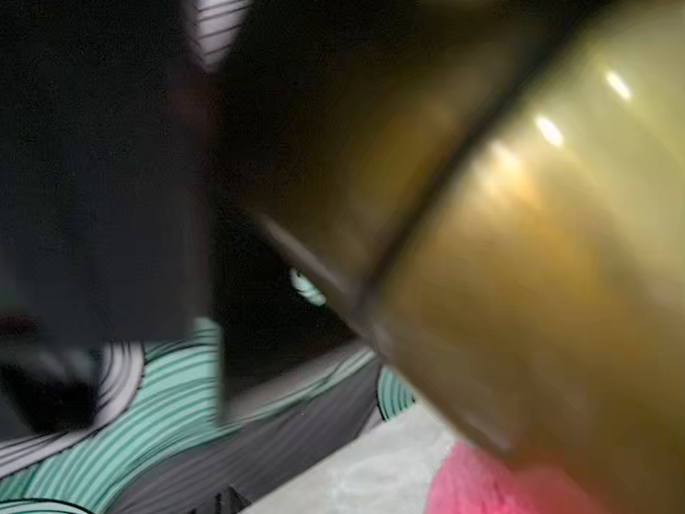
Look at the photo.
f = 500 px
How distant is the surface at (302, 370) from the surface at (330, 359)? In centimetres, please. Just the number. 0.5
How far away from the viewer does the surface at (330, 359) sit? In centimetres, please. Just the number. 8.9
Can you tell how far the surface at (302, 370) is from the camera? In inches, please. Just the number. 3.4
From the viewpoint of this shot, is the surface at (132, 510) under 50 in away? Yes
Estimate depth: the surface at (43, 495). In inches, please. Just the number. 24.5
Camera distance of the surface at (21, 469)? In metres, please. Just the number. 0.617
